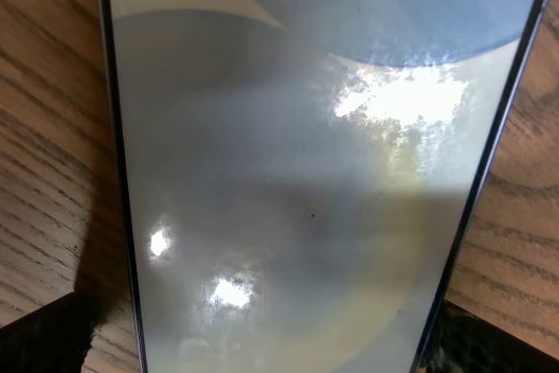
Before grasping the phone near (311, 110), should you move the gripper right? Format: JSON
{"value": true}
